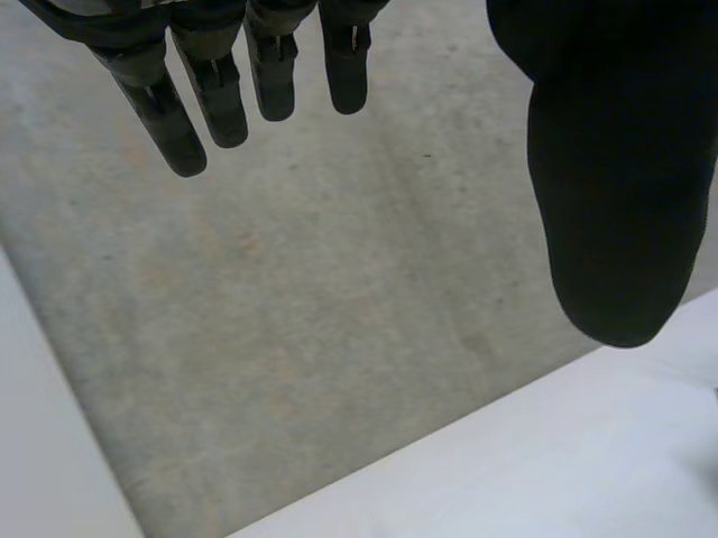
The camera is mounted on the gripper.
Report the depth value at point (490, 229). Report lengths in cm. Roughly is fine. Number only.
74
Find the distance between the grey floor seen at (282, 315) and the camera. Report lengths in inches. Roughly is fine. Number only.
27
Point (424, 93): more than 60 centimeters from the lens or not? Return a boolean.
true
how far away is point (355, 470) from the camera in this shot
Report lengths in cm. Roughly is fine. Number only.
71
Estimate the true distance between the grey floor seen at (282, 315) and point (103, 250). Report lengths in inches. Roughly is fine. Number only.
11
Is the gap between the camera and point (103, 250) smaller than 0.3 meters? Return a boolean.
false
